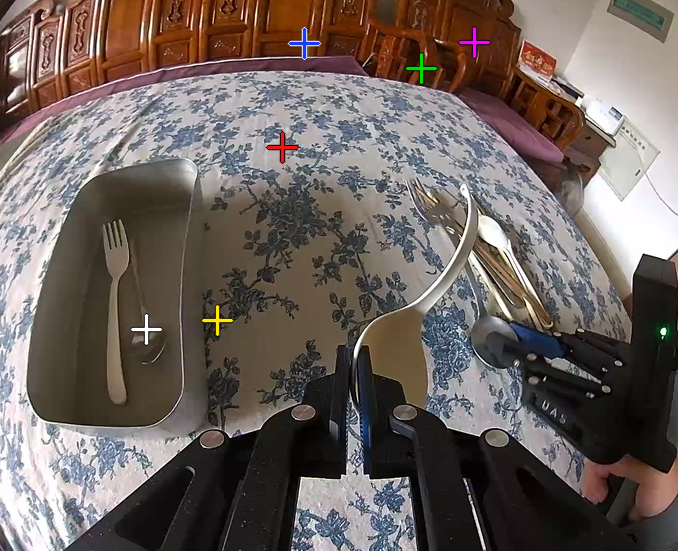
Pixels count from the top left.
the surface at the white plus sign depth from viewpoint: 18 cm.
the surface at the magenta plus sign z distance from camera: 97 cm.
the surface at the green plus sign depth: 61 cm.
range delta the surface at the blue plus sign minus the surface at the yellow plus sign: 71 cm.
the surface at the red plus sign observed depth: 33 cm.
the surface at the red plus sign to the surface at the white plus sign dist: 25 cm.
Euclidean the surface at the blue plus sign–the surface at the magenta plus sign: 81 cm.
